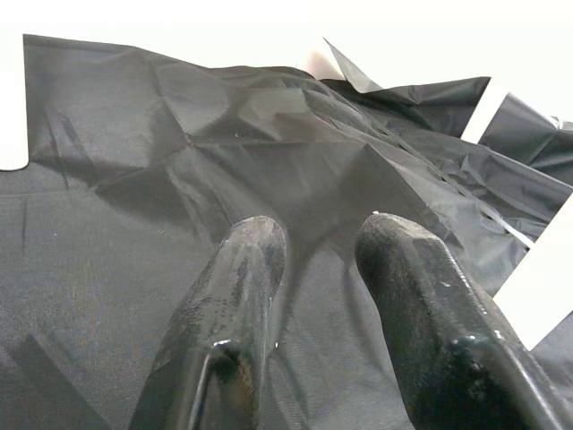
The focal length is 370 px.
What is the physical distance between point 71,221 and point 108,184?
0.134 feet

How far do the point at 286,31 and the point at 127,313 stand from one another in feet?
1.65

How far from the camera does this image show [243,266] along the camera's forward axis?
0.07 m

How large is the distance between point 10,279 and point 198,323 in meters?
0.16

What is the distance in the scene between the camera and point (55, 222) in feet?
0.67

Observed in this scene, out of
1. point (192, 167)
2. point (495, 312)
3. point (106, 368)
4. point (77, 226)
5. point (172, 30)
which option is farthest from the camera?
point (172, 30)

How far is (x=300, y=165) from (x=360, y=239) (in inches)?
8.64

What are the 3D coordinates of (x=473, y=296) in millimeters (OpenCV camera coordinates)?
(31, 14, 62)

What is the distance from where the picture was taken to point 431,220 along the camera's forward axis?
285mm

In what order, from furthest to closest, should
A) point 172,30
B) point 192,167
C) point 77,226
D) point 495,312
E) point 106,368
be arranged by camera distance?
point 172,30
point 192,167
point 77,226
point 106,368
point 495,312

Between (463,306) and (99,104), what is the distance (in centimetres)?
32.6

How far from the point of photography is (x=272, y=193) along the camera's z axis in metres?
0.28

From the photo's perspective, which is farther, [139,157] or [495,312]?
[139,157]

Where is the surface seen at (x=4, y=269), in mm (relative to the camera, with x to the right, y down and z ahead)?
(-135, 26, 171)

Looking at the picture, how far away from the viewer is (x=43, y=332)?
0.501 ft

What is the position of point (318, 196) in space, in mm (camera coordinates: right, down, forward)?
(20, -13, 286)

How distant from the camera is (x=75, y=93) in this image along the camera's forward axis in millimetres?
303

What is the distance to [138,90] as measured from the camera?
0.34m

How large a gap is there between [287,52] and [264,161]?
33.3cm

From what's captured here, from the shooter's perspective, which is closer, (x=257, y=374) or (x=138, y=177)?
(x=257, y=374)

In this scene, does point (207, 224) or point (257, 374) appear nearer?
point (257, 374)

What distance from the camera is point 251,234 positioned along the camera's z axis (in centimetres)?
8.6

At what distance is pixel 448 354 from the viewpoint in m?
0.06
